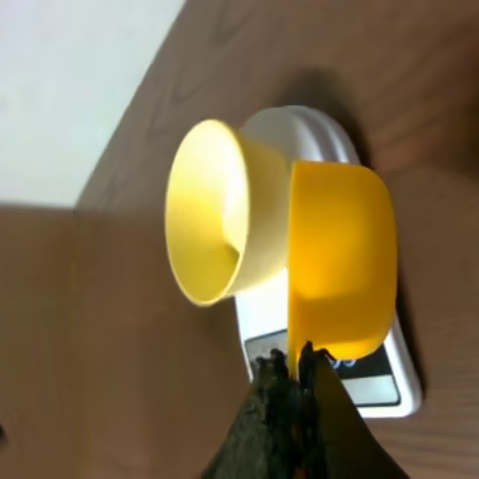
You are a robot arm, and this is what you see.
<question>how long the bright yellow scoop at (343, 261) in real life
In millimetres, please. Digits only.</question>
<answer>54</answer>
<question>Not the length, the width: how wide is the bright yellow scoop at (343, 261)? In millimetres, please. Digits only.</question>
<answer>29</answer>
